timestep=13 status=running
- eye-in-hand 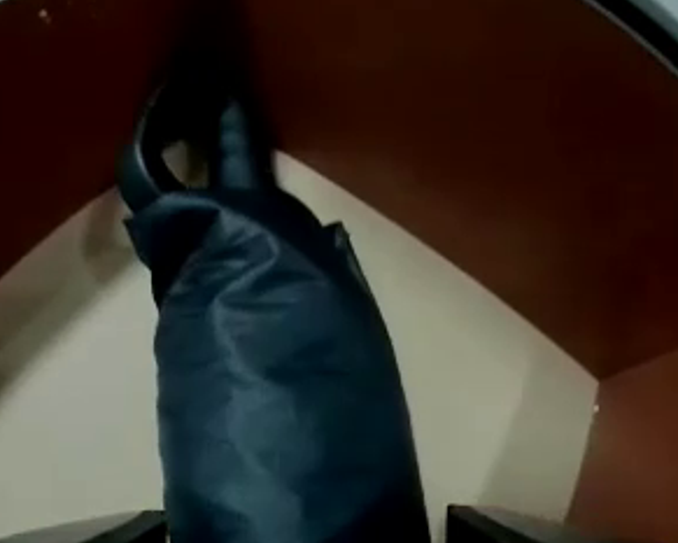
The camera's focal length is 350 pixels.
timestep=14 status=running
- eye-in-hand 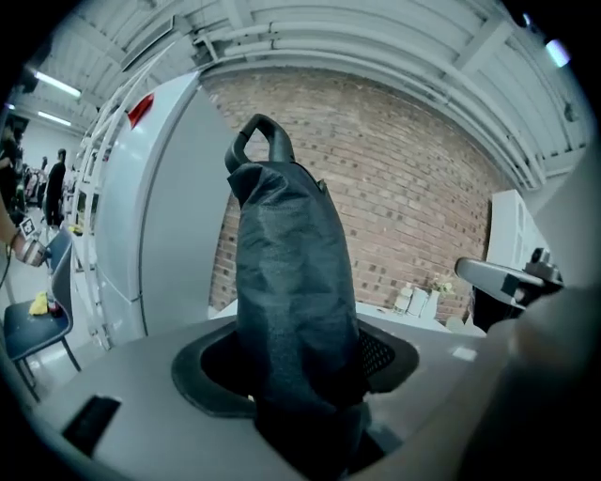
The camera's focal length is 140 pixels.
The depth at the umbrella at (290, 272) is 7.3 centimetres.
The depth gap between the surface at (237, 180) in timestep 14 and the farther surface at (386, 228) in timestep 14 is 70.9 centimetres.
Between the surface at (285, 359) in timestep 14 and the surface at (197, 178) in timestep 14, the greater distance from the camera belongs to the surface at (197, 178) in timestep 14.
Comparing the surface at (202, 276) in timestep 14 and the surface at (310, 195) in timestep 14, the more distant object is the surface at (202, 276) in timestep 14.
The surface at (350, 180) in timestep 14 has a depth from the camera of 80.9 centimetres.
